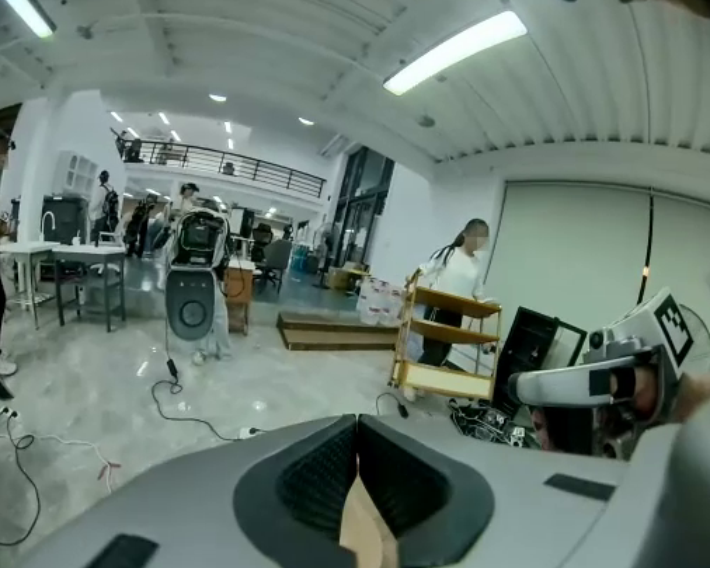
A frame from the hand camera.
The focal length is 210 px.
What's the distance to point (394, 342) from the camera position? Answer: 9.1 feet
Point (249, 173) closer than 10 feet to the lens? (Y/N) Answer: N
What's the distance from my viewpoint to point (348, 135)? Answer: 8.2 feet
